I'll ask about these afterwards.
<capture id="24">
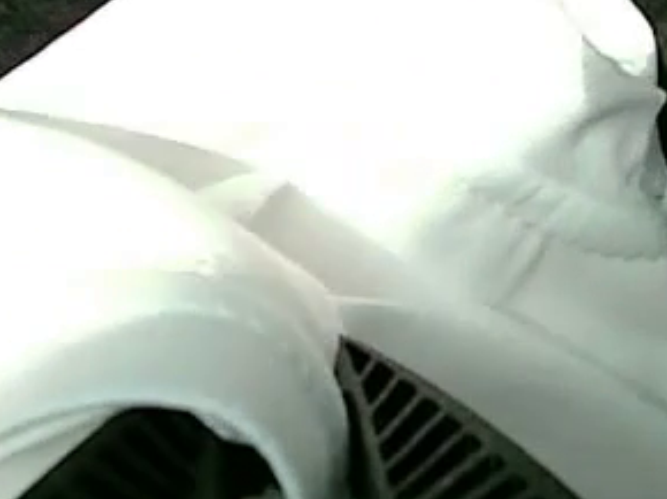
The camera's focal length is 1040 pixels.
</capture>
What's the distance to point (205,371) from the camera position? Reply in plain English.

I'd say 11.8 centimetres.

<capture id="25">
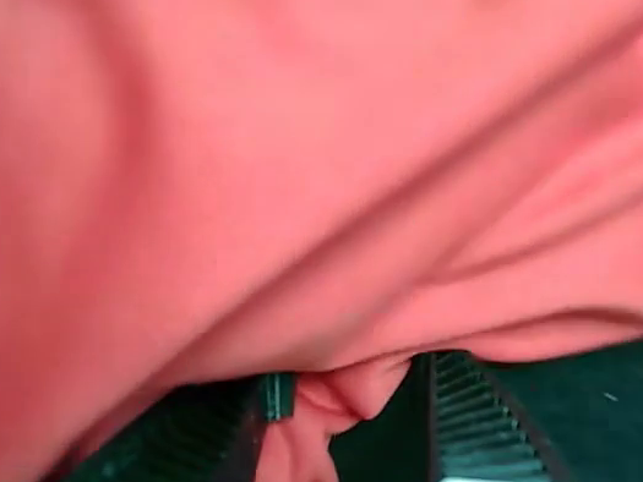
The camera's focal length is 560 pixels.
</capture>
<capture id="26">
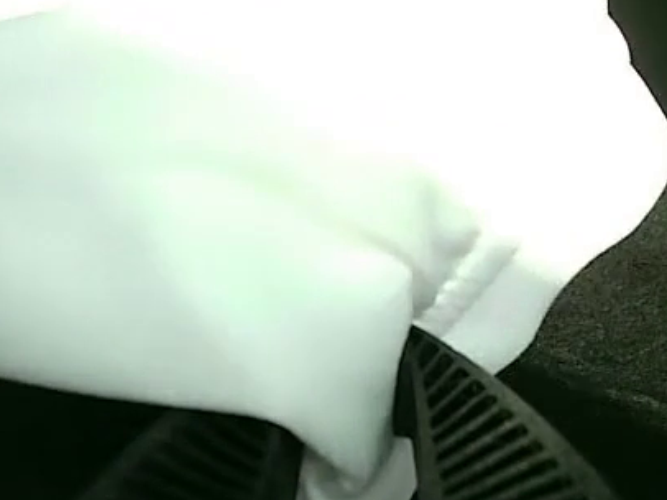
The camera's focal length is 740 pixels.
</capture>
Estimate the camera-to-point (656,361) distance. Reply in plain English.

23.5 centimetres or so.

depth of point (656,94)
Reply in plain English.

21.4 centimetres from the camera.

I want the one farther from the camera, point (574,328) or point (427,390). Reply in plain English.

That would be point (574,328).

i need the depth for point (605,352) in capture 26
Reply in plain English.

Somewhere near 23.5 centimetres.

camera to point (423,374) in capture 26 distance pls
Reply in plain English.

Around 11.9 centimetres.

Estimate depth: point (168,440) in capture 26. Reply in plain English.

Looks like 10.3 centimetres.

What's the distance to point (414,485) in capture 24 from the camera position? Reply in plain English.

It's 10.3 centimetres away.

